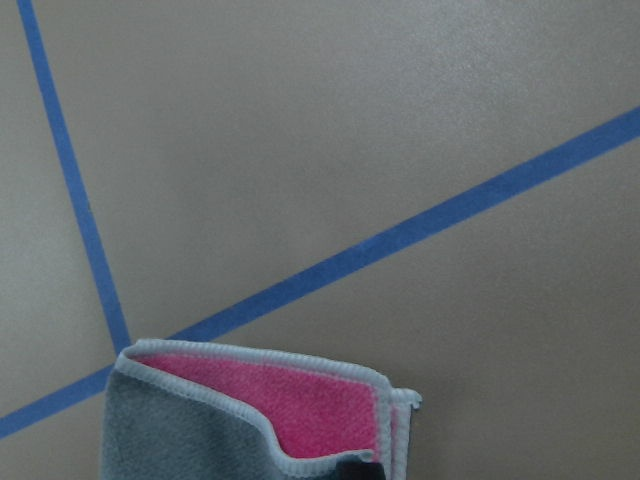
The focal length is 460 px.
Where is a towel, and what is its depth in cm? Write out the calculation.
Position in the image: (181, 431)
Edges: (105, 410), (415, 410)
Span in the image = 415 - 105 = 310 px
Physical span ≈ 12.8 cm
Distance = focal length * physical span / span in the image = 460 * 12.8 / 310 = 19.0 cm
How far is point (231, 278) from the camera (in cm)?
20.9
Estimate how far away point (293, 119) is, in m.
0.211
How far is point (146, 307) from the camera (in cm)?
22.1
